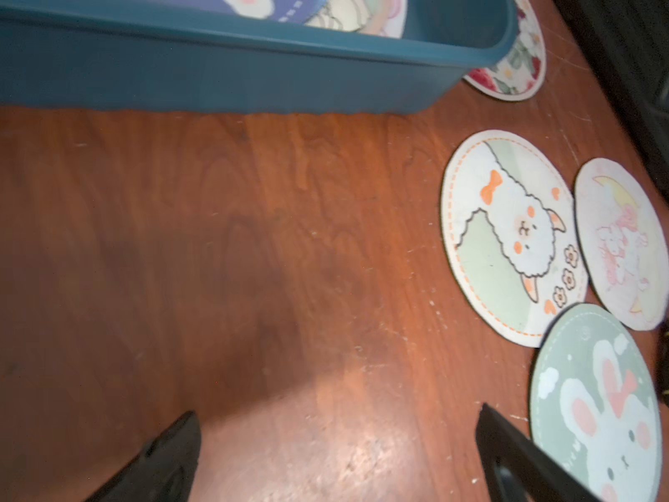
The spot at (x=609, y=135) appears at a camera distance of 0.326 m.
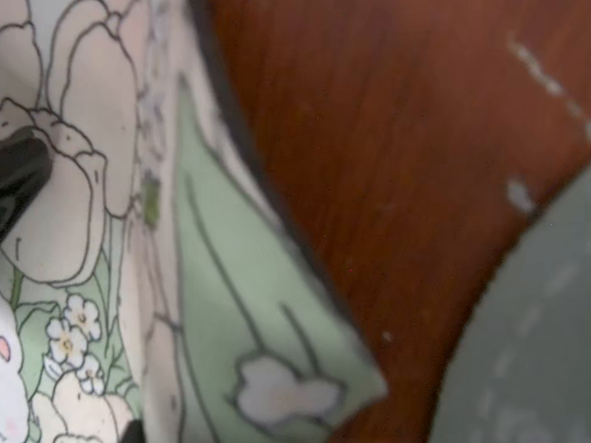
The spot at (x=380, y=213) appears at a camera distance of 0.075 m.
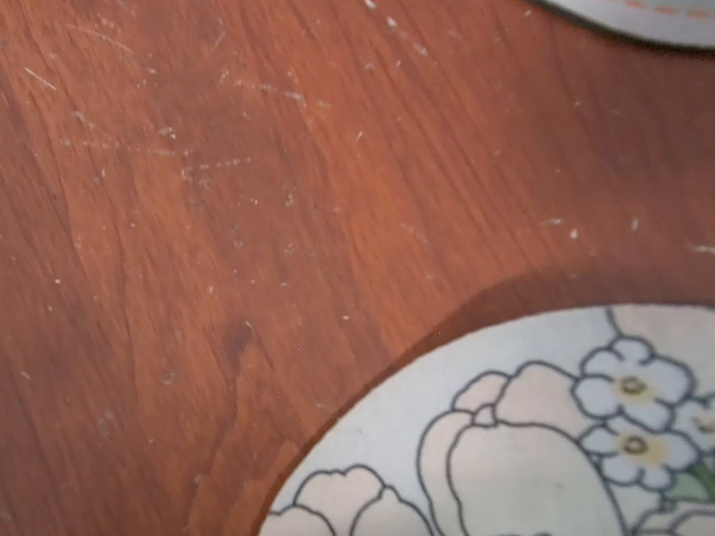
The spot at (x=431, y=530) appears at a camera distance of 0.099 m.
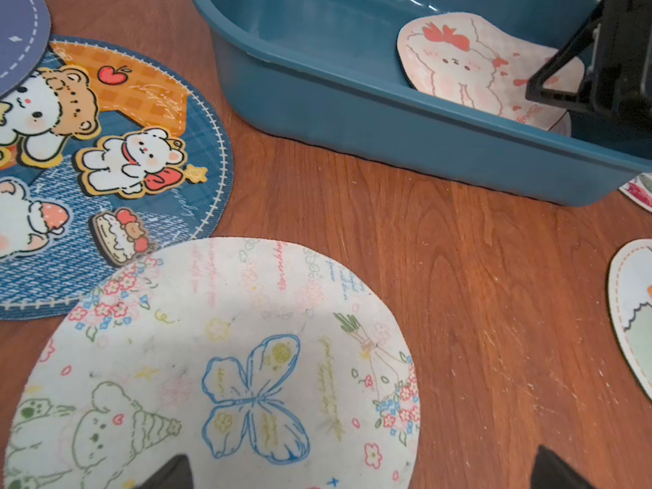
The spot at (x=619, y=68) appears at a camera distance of 0.217 m.
